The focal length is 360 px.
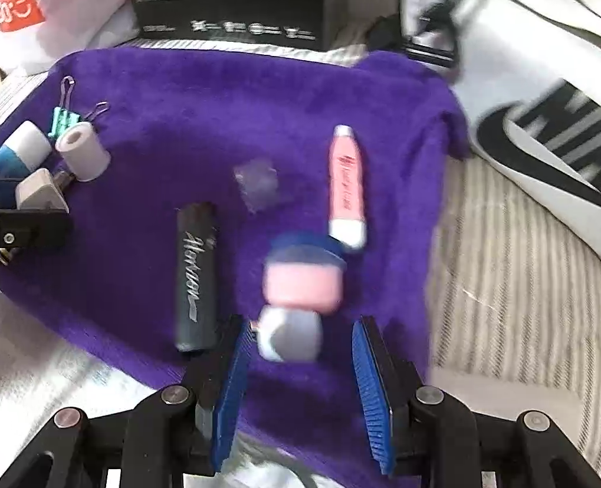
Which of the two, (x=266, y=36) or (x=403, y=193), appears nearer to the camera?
(x=403, y=193)

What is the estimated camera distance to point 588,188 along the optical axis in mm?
151

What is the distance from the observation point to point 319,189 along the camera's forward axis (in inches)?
8.10

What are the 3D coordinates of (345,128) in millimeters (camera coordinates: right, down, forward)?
(29, -73, 219)

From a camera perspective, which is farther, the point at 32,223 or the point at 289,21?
the point at 289,21

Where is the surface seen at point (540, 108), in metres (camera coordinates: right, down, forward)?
(0.126, -0.070, 0.150)

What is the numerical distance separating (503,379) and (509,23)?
0.595ft

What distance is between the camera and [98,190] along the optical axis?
0.21 m

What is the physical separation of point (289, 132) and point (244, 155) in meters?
0.03

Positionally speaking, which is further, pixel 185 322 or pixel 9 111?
pixel 9 111

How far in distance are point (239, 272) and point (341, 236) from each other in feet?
0.18

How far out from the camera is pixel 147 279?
180mm

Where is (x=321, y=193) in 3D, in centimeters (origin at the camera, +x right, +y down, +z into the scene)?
(1.2, -2.9, 20.4)

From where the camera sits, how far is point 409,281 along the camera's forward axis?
0.14 meters

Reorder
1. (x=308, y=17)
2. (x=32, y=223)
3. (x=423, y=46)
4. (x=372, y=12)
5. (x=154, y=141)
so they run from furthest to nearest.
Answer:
1. (x=372, y=12)
2. (x=308, y=17)
3. (x=154, y=141)
4. (x=423, y=46)
5. (x=32, y=223)

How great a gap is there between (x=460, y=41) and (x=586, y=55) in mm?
73

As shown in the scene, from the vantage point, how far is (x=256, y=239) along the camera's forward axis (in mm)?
190

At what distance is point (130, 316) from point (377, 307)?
12.4 cm

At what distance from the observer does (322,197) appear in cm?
20.2

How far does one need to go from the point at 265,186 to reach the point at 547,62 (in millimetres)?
162

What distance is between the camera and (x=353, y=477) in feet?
0.36

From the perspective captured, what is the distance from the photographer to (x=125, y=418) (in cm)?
7.4

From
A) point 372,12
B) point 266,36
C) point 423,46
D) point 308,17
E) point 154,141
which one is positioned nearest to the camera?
point 423,46
